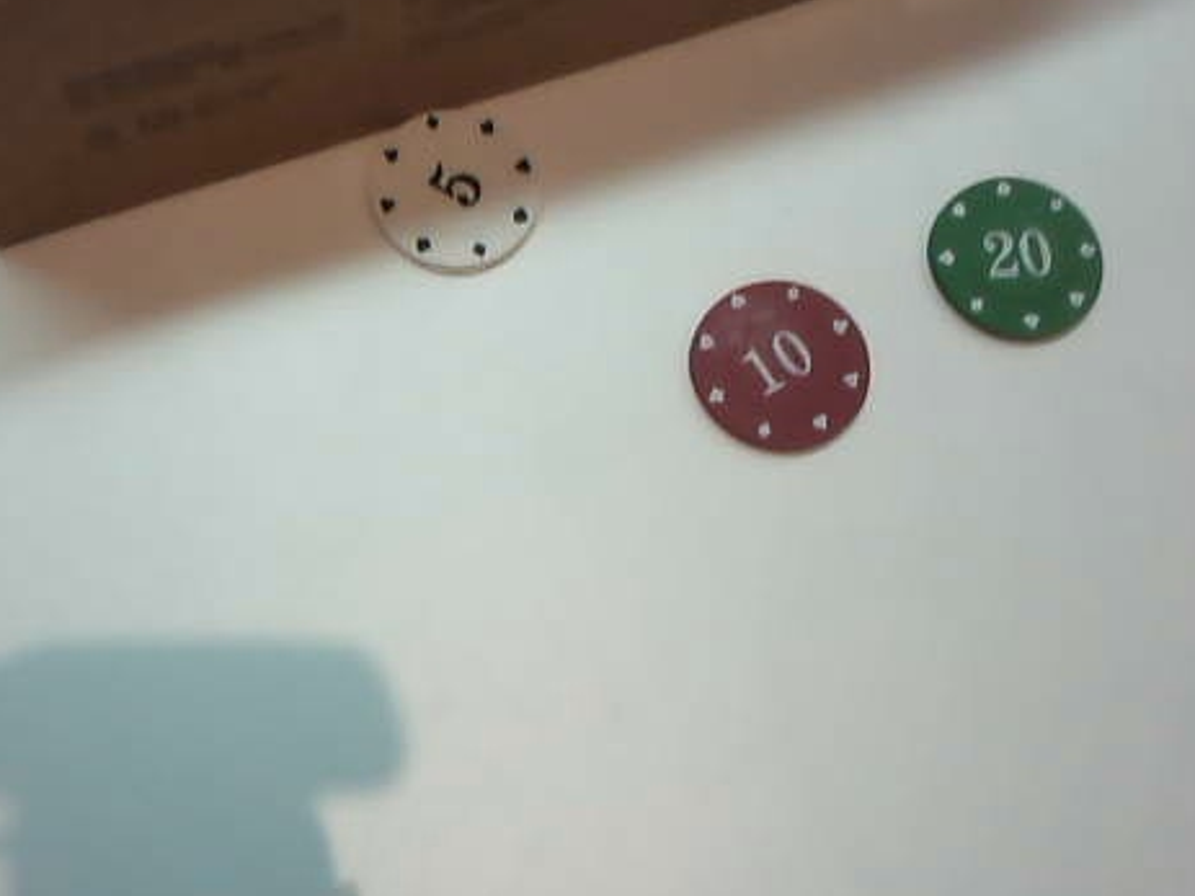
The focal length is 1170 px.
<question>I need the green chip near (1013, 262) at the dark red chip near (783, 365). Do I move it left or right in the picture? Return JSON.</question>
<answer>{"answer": "left"}</answer>
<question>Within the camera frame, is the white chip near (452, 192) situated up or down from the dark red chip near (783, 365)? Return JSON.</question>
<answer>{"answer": "up"}</answer>
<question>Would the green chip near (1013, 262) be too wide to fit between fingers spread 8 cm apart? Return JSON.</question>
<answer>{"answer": false}</answer>
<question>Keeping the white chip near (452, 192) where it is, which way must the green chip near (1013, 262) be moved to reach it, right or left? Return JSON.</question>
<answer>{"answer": "left"}</answer>
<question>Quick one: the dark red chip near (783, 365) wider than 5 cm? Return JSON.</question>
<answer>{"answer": false}</answer>
